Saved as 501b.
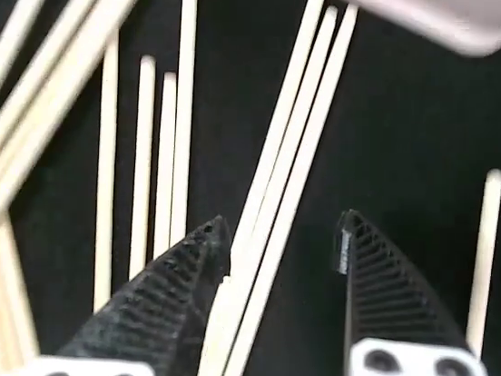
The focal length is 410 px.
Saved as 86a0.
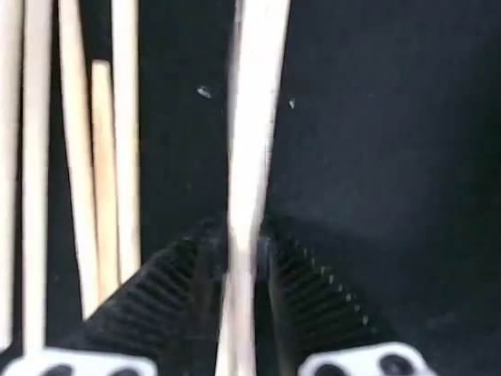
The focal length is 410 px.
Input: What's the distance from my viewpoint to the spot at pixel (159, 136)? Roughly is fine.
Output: around 12 centimetres
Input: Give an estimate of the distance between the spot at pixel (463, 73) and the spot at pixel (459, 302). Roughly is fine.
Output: around 7 centimetres
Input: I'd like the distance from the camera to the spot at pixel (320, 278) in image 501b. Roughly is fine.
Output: around 16 centimetres
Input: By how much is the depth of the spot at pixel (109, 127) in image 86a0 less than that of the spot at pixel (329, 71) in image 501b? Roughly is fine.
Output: 5 centimetres
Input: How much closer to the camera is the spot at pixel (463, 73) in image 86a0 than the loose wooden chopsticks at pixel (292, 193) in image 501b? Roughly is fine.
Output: 6 centimetres
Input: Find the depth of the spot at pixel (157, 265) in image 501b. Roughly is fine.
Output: around 11 centimetres
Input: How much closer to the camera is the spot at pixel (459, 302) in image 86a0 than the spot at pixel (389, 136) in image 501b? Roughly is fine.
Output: 3 centimetres
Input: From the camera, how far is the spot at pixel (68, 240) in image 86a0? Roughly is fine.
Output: around 13 centimetres
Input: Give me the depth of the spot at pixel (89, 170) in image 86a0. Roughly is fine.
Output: around 12 centimetres
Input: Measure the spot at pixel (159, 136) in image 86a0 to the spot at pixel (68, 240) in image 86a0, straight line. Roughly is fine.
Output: around 4 centimetres
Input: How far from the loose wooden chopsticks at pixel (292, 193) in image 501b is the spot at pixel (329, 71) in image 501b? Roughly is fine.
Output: around 5 centimetres
